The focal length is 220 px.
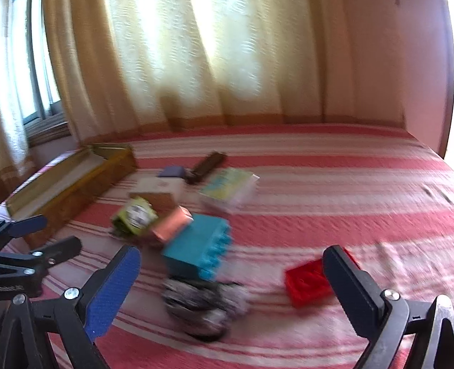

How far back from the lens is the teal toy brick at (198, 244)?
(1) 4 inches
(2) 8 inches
(2) 8 inches
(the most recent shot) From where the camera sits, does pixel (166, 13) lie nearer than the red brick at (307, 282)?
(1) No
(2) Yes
(1) No
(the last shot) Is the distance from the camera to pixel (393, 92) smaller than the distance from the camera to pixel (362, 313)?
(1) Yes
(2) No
(2) No
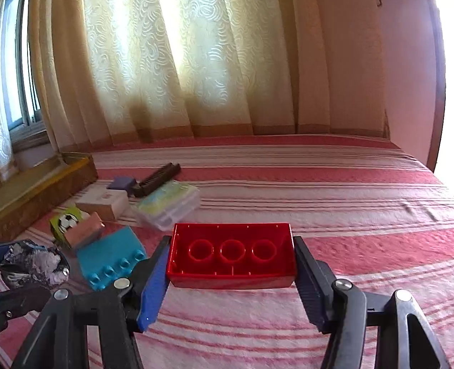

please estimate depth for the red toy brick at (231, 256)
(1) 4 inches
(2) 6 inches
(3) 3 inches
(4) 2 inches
(1) 4 inches
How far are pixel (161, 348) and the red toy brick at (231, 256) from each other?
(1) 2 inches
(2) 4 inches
(2) 4 inches
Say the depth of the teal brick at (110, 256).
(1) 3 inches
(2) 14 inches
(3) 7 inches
(3) 7 inches
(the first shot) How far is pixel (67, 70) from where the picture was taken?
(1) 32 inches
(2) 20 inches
(2) 20 inches
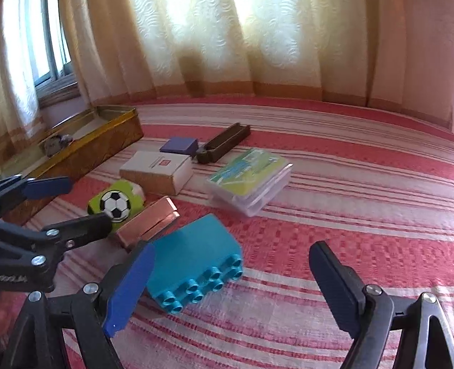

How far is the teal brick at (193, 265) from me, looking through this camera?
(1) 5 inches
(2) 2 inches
(1) 5 inches
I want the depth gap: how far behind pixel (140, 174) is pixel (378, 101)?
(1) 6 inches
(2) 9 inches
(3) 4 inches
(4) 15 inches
(1) 6 inches
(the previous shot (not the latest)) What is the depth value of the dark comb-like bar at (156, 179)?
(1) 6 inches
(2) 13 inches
(2) 13 inches
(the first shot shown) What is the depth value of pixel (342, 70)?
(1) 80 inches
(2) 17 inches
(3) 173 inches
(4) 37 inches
(2) 17 inches
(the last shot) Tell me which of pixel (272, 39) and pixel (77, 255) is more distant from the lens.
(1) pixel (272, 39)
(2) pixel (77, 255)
(1) pixel (272, 39)
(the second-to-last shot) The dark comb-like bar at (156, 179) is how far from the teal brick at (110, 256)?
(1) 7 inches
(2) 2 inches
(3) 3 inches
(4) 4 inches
(1) 7 inches
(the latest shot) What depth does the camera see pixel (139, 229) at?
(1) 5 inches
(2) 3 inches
(1) 5 inches
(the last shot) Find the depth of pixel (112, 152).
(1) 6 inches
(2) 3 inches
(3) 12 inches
(3) 12 inches
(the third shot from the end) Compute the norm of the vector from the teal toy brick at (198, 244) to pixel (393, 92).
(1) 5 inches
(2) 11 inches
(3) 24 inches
(3) 24 inches
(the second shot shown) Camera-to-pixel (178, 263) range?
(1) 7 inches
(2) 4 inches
(2) 4 inches
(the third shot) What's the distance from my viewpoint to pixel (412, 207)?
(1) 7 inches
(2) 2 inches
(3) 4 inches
(1) 7 inches
